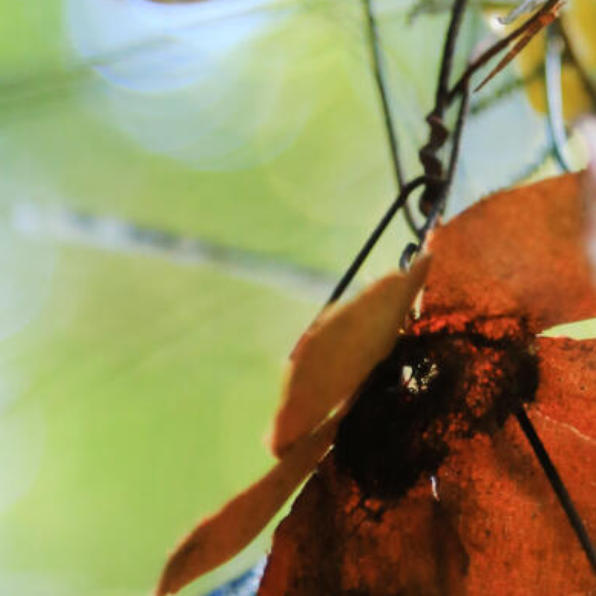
Seen from the camera, the orange dried flower @ (460,474) lies at a depth of 5.5 inches.
Seen from the camera, point (353,501) lies at a depth of 5.2 inches.
Seen from the camera, the dark center of orange flower @ (434,400) lies at a depth of 5.4 inches.
Seen from the camera, point (468,552) lies at a depth of 5.5 inches.
Seen from the camera, point (399,521) lies at a depth of 5.3 inches.
